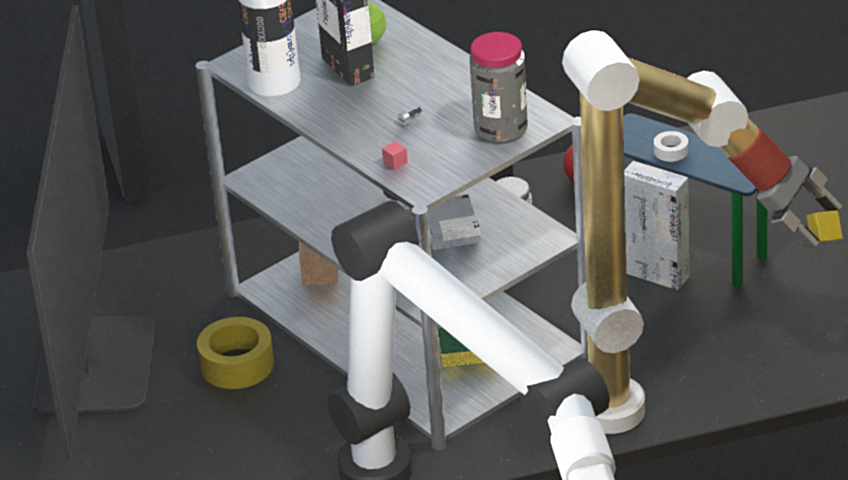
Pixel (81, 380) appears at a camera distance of 4.37 m.
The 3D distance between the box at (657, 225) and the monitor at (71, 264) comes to 0.89 m.
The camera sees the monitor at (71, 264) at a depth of 4.32 m.
